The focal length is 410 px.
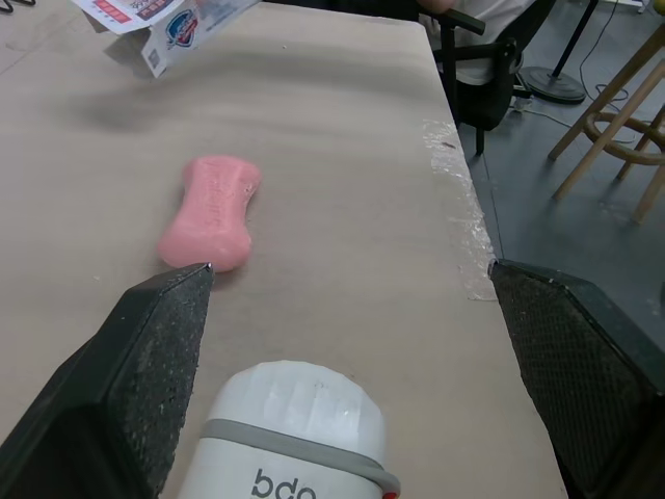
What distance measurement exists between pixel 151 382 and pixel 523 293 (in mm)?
73

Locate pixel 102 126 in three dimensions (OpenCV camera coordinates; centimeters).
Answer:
(-17.1, -9.1, 29.8)

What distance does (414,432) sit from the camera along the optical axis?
0.568 ft

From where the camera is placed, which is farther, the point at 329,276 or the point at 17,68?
the point at 17,68

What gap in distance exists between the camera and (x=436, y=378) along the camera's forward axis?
19.1cm

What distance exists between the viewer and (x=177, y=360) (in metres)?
0.08

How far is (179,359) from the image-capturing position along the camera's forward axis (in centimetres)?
7.8

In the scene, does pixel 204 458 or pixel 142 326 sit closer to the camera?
pixel 142 326

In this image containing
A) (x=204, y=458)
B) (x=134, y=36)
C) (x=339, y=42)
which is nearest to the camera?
(x=204, y=458)

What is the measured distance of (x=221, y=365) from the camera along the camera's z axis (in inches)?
7.26

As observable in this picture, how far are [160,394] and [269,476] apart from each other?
6.9 centimetres

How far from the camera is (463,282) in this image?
23.6 centimetres

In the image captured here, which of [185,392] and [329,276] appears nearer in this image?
[185,392]

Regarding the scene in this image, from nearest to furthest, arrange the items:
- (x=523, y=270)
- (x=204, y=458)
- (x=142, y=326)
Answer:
(x=142, y=326)
(x=523, y=270)
(x=204, y=458)

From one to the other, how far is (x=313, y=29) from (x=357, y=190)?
29.2 cm

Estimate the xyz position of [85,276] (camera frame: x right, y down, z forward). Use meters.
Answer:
(-0.128, 0.014, 0.209)

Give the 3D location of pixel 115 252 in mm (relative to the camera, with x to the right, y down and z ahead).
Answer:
(-119, 2, 221)

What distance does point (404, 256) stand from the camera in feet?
0.80

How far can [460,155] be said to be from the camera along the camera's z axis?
0.33 meters

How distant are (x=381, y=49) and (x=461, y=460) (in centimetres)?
43.0

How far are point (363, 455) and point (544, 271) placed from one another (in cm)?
8.6

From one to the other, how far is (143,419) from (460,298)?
0.634ft

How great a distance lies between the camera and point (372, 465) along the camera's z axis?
5.13 inches
